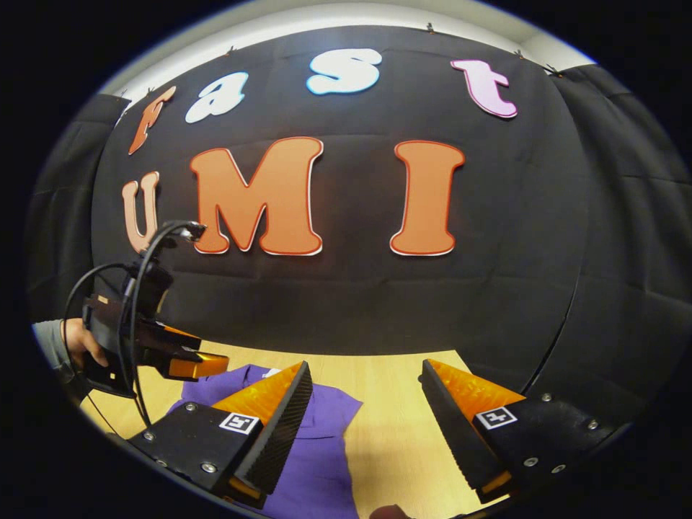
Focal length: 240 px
**Question:** I'm trying to figure out if the spot at pixel x=375, y=423 or the spot at pixel x=205, y=124 is closer to the camera. Which? Return JSON.
**Answer:** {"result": "spot at pixel x=375, y=423"}

**Question:** Where along the depth axis is the spot at pixel x=419, y=293, counting from the camera? Use millimeters. Return JSON.
**Answer:** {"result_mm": 578}

**Question:** Guess how far the spot at pixel x=512, y=148 is from the lens. Use millimeters. Return JSON.
**Answer:** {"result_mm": 438}

**Question:** If I'm looking through this camera, how far away is the spot at pixel x=528, y=180? Use millimeters. Return JSON.
**Answer:** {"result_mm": 460}

**Question:** From this vantage point, how far off is the spot at pixel x=526, y=200? Use millimeters. Return JSON.
**Answer:** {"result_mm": 478}

